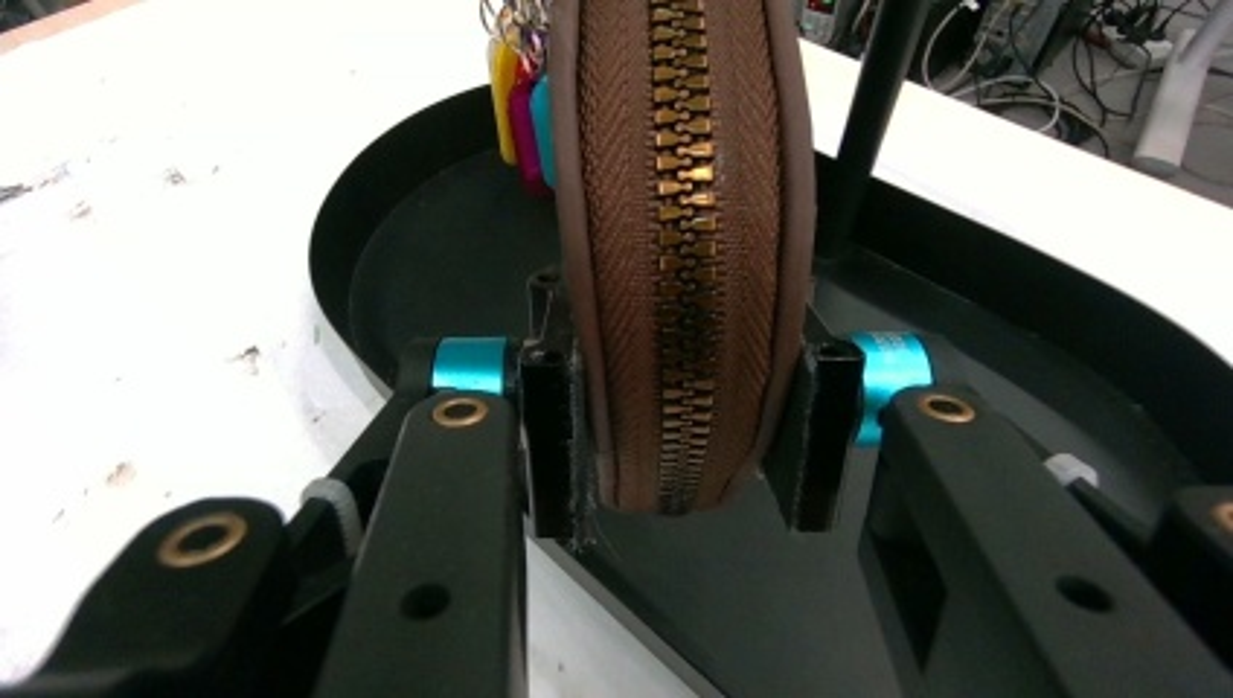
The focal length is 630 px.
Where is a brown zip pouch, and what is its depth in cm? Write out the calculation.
Location: (681, 143)
Edge pixels: (564, 259), (809, 249)
Span in the image = √((809 - 564)² + (259 - 249)²) = 245 px
Physical span ≈ 3.1 cm
Depth = focal length × physical span / span in the image = 630 × 3.1 / 245 = 8.0 cm
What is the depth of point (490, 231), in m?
0.24
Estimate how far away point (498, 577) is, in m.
0.05
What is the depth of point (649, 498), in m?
0.10
